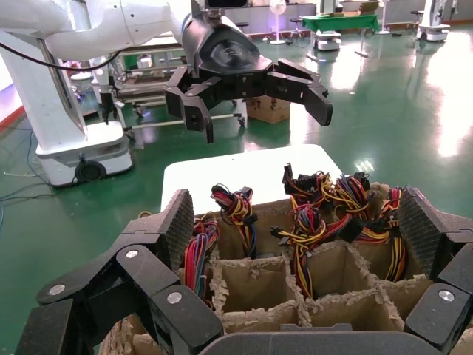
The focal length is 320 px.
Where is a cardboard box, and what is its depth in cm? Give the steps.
Pixel: (270, 110)
Endpoints: (247, 104), (290, 115)
Span in pixels = sqrt((290 - 247)**2 + (115 - 104)**2) = 44 px
Physical span ~ 46.2 cm
Depth = focal length * physical span / span in pixels = 320 * 46.2 / 44 = 336.0 cm
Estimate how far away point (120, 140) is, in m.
2.422
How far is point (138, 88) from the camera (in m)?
2.921
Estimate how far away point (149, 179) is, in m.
2.514
